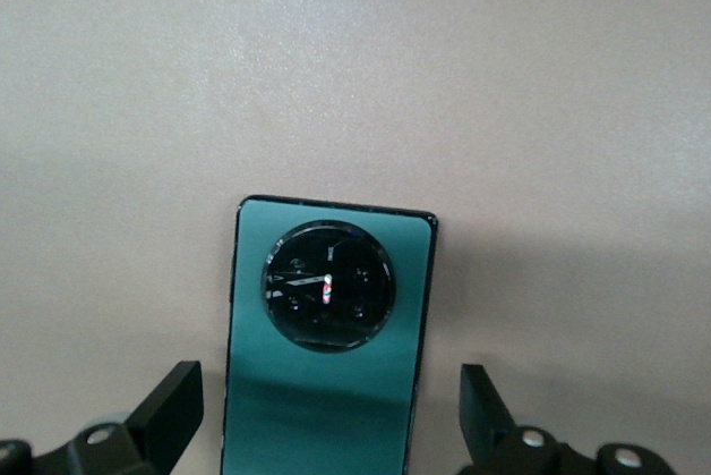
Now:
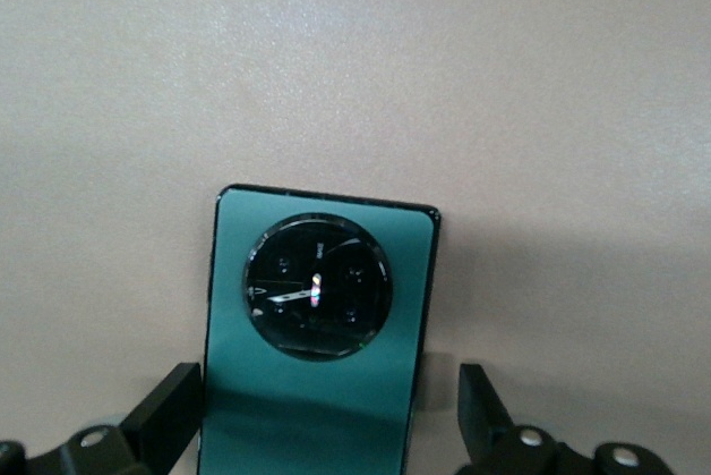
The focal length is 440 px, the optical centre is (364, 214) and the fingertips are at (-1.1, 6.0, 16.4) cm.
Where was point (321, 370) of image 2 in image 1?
[332, 361]
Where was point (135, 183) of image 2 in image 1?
[163, 194]
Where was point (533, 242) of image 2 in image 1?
[522, 243]
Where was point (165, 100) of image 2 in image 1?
[190, 120]
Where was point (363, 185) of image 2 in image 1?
[368, 194]
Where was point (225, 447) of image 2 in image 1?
[245, 432]
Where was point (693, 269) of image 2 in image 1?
[669, 266]
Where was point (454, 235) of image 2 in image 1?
[450, 238]
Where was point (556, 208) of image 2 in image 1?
[542, 212]
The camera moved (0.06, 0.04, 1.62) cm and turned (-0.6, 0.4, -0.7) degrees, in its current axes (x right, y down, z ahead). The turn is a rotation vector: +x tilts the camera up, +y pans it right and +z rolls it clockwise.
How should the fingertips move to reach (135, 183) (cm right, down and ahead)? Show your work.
Same point in image 1: (163, 194)
Lens distortion: small
Corrected for the turn = (163, 194) rotated by (0.6, -0.4, 0.7) degrees = (159, 187)
Shift in x = 159 - 135 = 24 px
Pixels from centre = 159 - 364 = -205 px
Depth = (focal length · move right - pixels from centre · move ahead) / shift = (440 · 0.06 - (-205) · 1.62) / 24 = (26.4 - (-332.1)) / 24 = 358.5 / 24 = 14.9 cm
Right of the camera = (x - centre x) · depth / focal length = (135 - 364) · 14.9 / 440 = -7.8 cm
Down from the camera = (y - centre y) · depth / focal length = (183 - 214) · 14.9 / 440 = -1.0 cm
Offset = (right, down, depth) - fingertips = (-7.8, -1.0, 14.9) - (-1.1, 6.0, 16.4) = (-6.7, -7.0, -1.5) cm
Between the fingers? no
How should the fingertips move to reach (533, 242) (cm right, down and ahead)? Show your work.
Same point in image 1: (522, 243)
Lens distortion: small
Corrected for the turn = (522, 243) rotated by (0.6, -0.4, 0.7) degrees = (518, 240)
Shift in x = 518 - 533 = -15 px
Pixels from centre = 518 - 364 = 154 px
Depth = (focal length · move right - pixels from centre · move ahead) / shift = (440 · 0.06 - 154 · 1.62) / (-15) = (26.4 - 249.48) / (-15) = -223.08 / (-15) = 14.9 cm
Right of the camera = (x - centre x) · depth / focal length = (533 - 364) · 14.9 / 440 = 5.7 cm
Down from the camera = (y - centre y) · depth / focal length = (242 - 214) · 14.9 / 440 = 0.9 cm
Offset = (right, down, depth) - fingertips = (5.7, 0.9, 14.9) - (-1.1, 6.0, 16.4) = (6.8, -5.1, -1.5) cm
Between the fingers? no
